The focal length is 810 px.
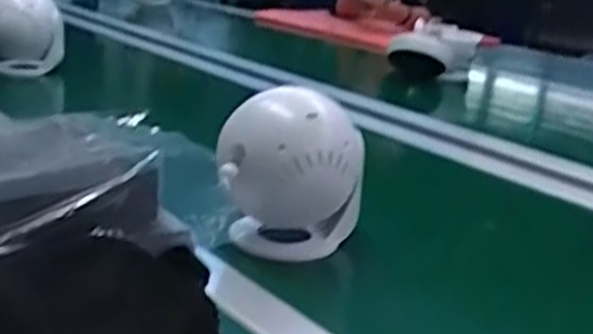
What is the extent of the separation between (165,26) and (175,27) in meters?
0.07

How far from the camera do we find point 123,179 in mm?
513

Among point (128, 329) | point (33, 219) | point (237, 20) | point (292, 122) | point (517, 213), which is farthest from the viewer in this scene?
point (237, 20)

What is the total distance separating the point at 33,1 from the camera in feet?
3.96

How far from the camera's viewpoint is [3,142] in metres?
0.57

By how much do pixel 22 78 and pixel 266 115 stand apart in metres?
0.79

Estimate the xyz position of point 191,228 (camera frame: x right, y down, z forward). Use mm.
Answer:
(-70, 41, 541)

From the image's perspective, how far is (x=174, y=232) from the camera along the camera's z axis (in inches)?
21.24

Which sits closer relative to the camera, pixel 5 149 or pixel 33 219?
pixel 33 219

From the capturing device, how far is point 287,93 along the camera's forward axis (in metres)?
0.64

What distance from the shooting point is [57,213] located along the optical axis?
1.604 feet

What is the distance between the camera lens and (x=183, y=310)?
0.55m

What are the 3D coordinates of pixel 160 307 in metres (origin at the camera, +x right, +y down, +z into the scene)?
(-0.091, 0.095, 0.543)

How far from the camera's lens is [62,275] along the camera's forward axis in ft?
1.65

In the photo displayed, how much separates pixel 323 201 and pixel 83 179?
0.21m

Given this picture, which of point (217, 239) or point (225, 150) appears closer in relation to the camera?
point (217, 239)

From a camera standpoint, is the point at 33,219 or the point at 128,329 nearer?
the point at 33,219

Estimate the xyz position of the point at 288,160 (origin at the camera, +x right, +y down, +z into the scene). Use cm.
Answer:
(-0.6, -0.5, 60.6)

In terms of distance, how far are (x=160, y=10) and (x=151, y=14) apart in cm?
4.6

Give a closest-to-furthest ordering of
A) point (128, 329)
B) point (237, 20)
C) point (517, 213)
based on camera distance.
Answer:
point (128, 329), point (517, 213), point (237, 20)

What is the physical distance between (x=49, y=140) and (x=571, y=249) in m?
0.58

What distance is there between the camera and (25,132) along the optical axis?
57.2 centimetres

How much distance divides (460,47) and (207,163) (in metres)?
0.88
